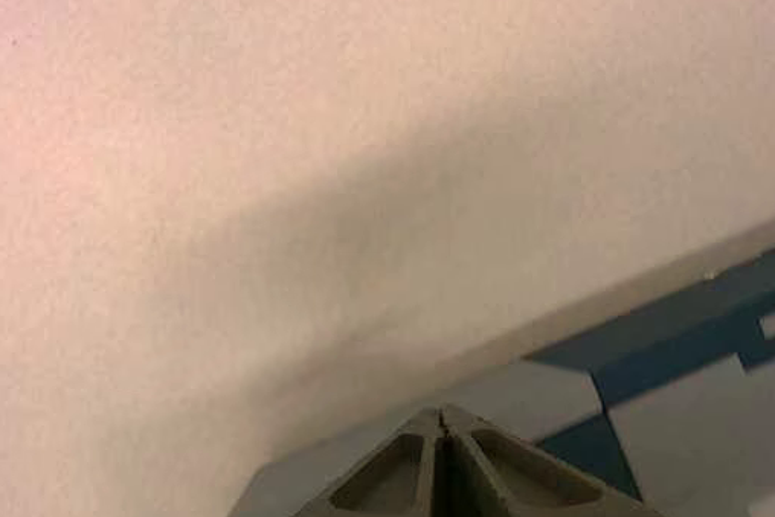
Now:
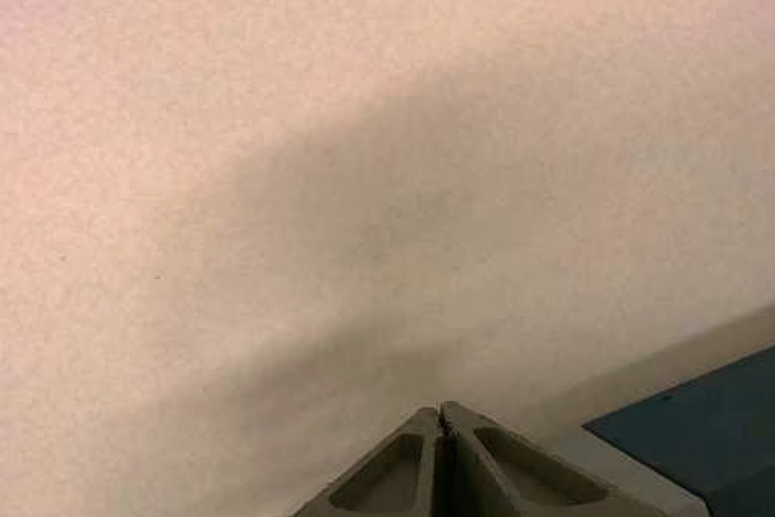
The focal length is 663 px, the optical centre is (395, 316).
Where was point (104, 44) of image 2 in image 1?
[108, 54]
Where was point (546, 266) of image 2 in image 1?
[487, 231]
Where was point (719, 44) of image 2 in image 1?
[627, 42]
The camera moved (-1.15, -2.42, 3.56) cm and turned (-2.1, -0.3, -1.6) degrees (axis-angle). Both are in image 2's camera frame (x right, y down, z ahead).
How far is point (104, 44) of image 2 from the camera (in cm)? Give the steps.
In image 1: (108, 54)
Lens distortion: small
Corrected for the turn = (108, 54) rotated by (2.1, 0.3, 1.6) degrees = (116, 18)
Shift in y = 18 - 44 = -26 px
Pixels from centre = 18 - 316 = -298 px
Depth = (focal length * move down - pixels from centre * move ahead) / shift = (663 * (-2.42) - (-298) * 3.56) / (-26) = (-1604.46 - (-1060.88)) / (-26) = -543.58 / (-26) = 20.9 cm
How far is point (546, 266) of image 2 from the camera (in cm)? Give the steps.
In image 1: (487, 231)
Lens distortion: small
Corrected for the turn = (487, 231) rotated by (2.1, 0.3, 1.6) degrees = (494, 209)
Shift in y = 209 - 266 = -57 px
Pixels from centre = 209 - 316 = -107 px
Depth = (focal length * move down - pixels from centre * move ahead) / shift = (663 * (-2.42) - (-107) * 3.56) / (-57) = (-1604.46 - (-380.92)) / (-57) = -1223.54 / (-57) = 21.5 cm
